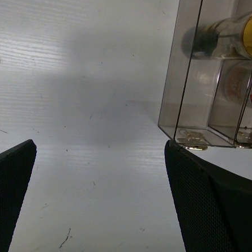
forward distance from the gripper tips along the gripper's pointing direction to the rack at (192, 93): 14.5 centimetres
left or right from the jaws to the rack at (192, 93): right
